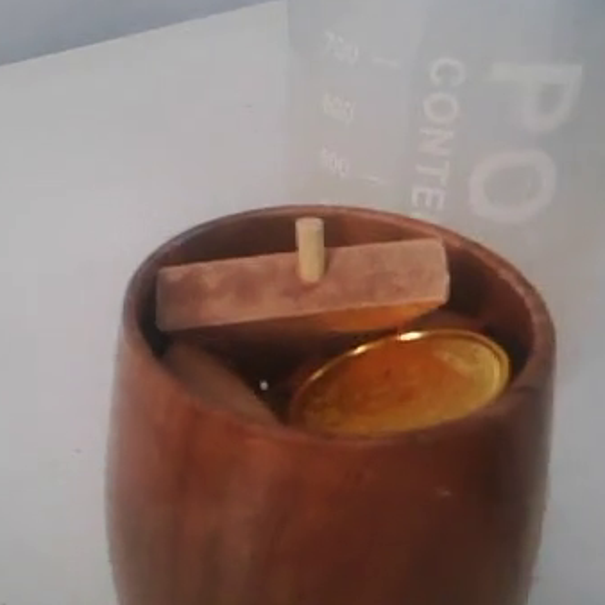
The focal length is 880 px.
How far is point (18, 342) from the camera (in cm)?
25.0
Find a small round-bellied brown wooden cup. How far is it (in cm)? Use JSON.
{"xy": [321, 591], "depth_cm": 12.0}
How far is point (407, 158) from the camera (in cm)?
20.1
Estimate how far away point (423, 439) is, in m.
0.114
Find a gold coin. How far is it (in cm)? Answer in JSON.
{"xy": [416, 378], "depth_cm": 14.6}
